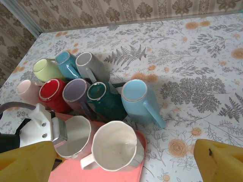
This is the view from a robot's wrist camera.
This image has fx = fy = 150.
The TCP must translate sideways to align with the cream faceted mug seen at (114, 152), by 1.7 centimetres left.
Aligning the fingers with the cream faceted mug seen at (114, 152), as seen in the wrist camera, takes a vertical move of 18.0 centimetres down.
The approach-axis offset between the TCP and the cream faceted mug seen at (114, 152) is 16.1 centimetres.
